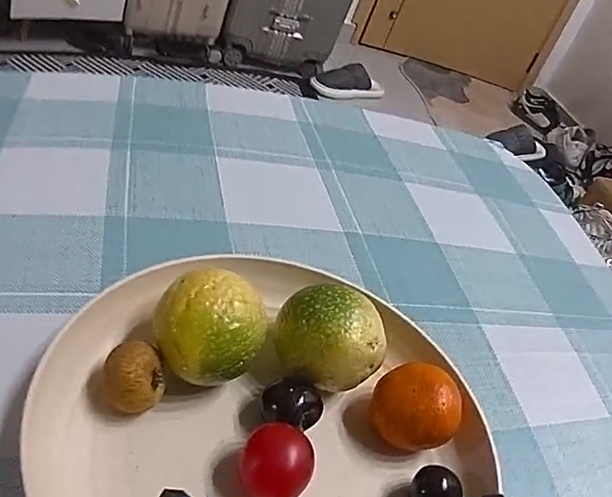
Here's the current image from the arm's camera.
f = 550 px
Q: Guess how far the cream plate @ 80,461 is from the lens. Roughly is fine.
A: around 19cm
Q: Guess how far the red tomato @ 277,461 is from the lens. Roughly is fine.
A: around 19cm
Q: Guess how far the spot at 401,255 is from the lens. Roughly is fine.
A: around 36cm
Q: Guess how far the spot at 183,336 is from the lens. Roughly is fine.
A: around 21cm
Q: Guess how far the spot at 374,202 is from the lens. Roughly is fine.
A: around 40cm
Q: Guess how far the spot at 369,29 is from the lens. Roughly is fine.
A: around 213cm
